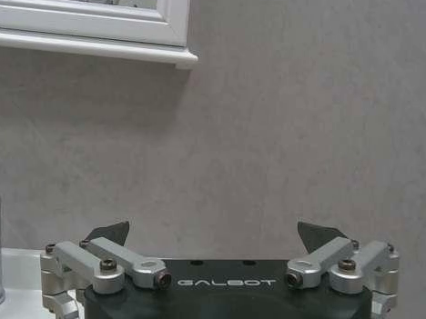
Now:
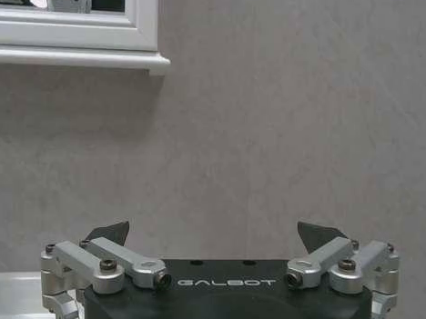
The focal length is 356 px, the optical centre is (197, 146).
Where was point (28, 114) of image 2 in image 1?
[56, 99]
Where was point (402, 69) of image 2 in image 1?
out of view
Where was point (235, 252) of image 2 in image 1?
[247, 247]
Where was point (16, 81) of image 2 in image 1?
[46, 66]
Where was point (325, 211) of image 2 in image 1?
[341, 214]
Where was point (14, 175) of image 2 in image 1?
[39, 158]
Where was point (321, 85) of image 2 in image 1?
[348, 89]
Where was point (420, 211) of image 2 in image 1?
out of view
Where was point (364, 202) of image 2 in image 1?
[381, 208]
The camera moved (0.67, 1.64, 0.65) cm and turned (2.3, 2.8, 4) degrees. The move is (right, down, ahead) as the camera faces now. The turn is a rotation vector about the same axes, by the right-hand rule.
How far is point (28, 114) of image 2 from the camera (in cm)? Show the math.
Match in image 1: (56, 99)
Lens distortion: small
Corrected for the turn = (56, 99) rotated by (-2.3, -2.8, -4) degrees = (34, 123)
Shift in y = 123 - 114 = 9 px, too small to triangulate
Depth by eye ~ 60.5 cm
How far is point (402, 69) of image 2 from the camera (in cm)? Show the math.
Match in image 1: out of view, so can't triangulate
Depth by eye ~ 68.8 cm
